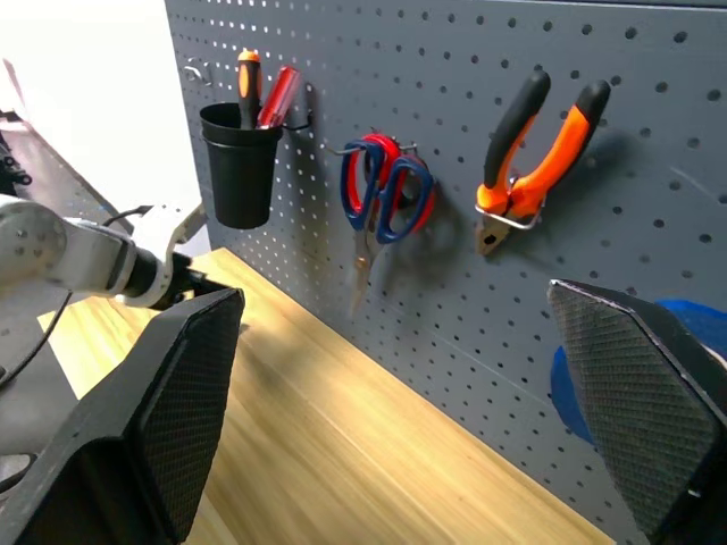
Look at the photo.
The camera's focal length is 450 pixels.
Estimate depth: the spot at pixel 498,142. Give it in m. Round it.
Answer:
around 0.27 m
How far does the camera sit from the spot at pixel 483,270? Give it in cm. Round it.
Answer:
around 39 cm
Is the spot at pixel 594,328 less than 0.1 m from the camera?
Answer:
yes
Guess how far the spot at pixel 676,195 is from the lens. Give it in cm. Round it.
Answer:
around 26 cm
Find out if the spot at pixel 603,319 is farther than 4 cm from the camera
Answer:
yes
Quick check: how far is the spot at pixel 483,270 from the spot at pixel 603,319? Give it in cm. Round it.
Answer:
around 31 cm
